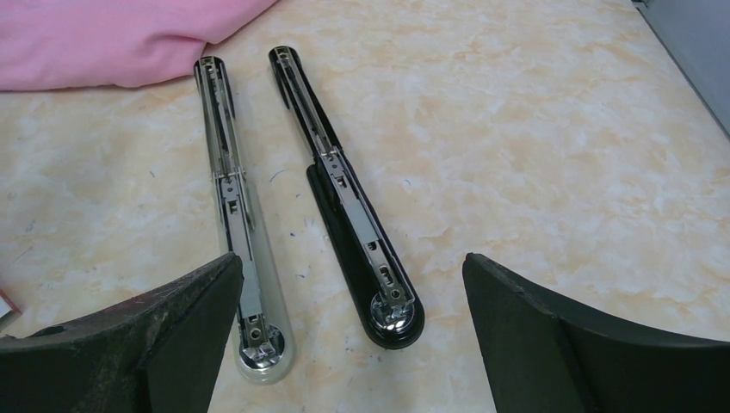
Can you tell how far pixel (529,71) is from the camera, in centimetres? 39.2 cm
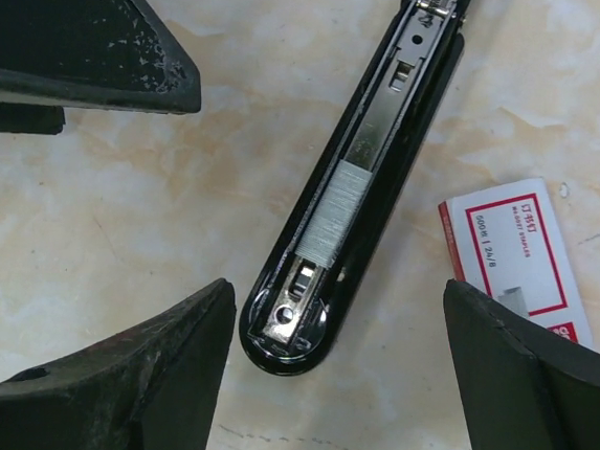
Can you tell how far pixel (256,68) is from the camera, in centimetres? 19.7 cm
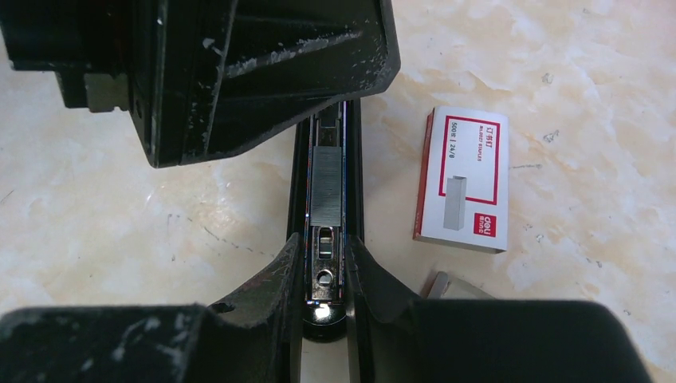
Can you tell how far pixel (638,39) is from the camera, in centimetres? 20.5 cm
